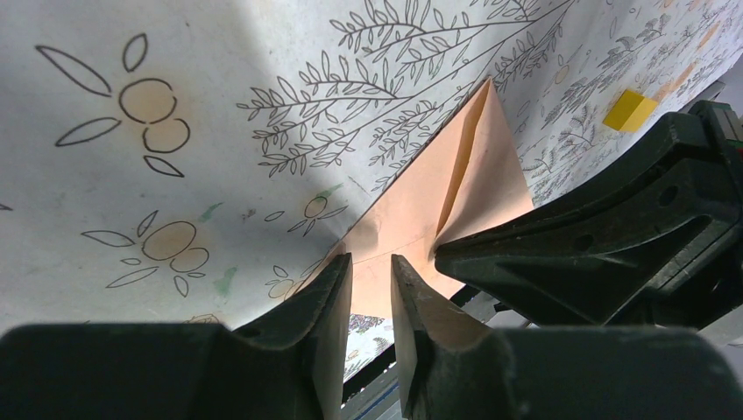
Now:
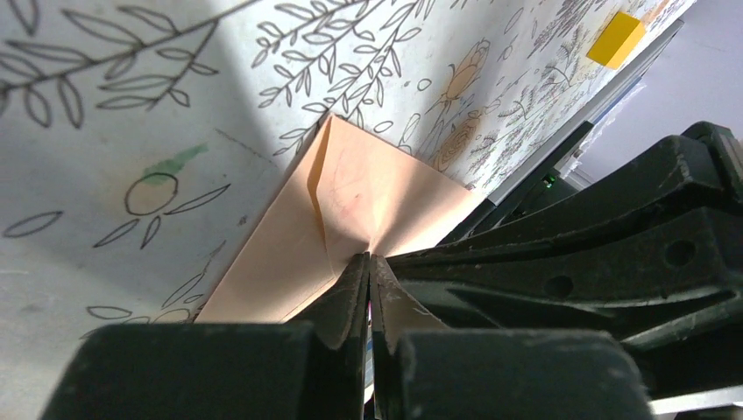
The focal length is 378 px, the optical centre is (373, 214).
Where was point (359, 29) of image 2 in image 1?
[421, 125]
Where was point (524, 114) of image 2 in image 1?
[548, 168]
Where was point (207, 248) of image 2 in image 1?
[329, 243]
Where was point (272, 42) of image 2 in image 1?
[379, 135]
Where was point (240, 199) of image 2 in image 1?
[351, 214]
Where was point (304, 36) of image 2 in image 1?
[394, 131]
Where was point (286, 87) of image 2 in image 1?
[382, 156]
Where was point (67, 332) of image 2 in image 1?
[262, 278]
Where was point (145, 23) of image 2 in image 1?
[334, 133]
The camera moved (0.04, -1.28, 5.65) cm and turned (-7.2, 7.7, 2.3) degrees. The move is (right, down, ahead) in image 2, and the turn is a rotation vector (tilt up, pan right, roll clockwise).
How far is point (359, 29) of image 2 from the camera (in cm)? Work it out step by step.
Same point in image 1: (421, 125)
Lens distortion: small
With the camera's turn undone = (421, 125) rotated by (7.2, -7.7, -2.3) degrees = (366, 73)
Disparity in y = 73 - 29 = 44 px
Pixels from centre = 73 - 214 = -141 px
Depth = (focal length * move down - pixels from centre * move ahead) / disparity = (378 * (-1.28) - (-141) * 5.65) / 44 = (-483.84 - (-796.65)) / 44 = 312.81 / 44 = 7.1 cm
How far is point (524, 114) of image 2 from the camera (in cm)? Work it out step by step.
Same point in image 1: (548, 168)
Lens distortion: small
With the camera's turn undone = (548, 168) rotated by (7.2, -7.7, -2.3) degrees = (490, 116)
Disparity in x = 490 - 524 = -34 px
Pixels from centre = 490 - 373 = 117 px
Depth = (focal length * move right - pixels from centre * move ahead) / disparity = (378 * 0.04 - 117 * 5.65) / (-34) = (15.12 - 661.05) / (-34) = -645.93 / (-34) = 19.0 cm
